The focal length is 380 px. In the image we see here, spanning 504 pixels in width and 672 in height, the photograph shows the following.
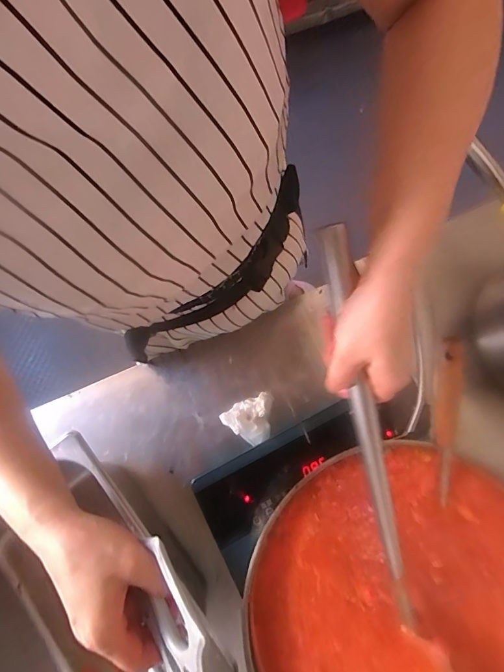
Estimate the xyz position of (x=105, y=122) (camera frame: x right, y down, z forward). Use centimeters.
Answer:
(-6.9, -10.1, 18.1)

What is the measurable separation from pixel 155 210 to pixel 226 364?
0.409 metres

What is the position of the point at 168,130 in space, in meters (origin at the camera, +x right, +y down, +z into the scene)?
(-0.044, -0.108, 0.200)

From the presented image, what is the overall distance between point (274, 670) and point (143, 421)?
1.149ft

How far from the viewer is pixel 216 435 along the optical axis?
0.599 metres

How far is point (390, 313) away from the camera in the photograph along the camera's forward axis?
0.806 feet

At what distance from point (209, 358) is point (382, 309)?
1.308 ft

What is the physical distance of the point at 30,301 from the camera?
0.746ft

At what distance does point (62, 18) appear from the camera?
0.149m

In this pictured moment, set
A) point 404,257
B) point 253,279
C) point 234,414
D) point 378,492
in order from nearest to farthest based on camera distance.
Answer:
point 404,257, point 378,492, point 253,279, point 234,414

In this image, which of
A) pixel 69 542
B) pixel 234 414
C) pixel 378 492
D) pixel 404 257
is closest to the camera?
pixel 404 257

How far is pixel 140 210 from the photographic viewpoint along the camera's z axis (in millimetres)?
213

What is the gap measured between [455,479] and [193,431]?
1.173ft

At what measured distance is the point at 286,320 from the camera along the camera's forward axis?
0.631 meters

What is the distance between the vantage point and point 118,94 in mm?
179

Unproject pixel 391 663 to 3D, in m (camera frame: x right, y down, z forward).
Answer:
(0.146, 0.340, 0.397)

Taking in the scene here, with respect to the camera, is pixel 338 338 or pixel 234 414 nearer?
pixel 338 338

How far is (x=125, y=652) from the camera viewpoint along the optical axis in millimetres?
259

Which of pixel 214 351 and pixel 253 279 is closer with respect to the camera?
pixel 253 279

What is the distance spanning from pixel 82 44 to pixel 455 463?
48.4cm

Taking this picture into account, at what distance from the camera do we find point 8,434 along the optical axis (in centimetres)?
31.0

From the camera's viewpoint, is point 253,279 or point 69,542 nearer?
point 69,542

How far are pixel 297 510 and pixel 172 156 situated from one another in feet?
1.231
